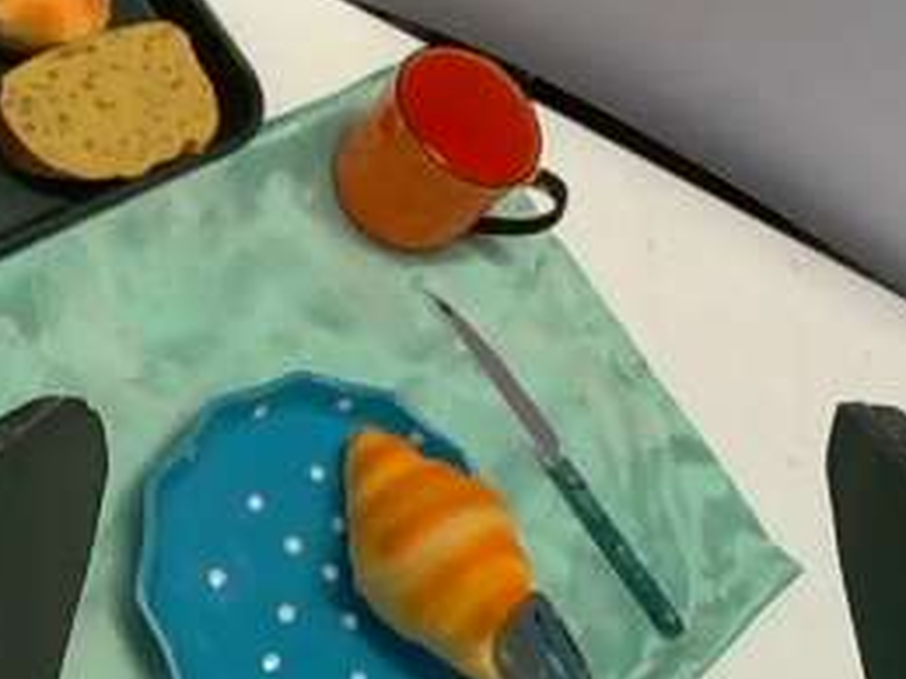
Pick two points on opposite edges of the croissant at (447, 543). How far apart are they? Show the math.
True size ≈ 7.8 cm
Opposite edges: (392, 625), (489, 483)
Size in pixels = √((489 − 392)² + (625 − 483)²) = 172 px
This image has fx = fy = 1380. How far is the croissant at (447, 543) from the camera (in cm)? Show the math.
Depth = focal length × true size / size in pixels = 1380 × 7.8 / 172 = 62.6 cm
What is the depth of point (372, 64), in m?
0.827
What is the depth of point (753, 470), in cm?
85.0
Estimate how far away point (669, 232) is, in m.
0.906
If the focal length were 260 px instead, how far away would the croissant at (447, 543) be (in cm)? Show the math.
Depth = focal length × true size / size in pixels = 260 × 7.8 / 172 = 11.8 cm
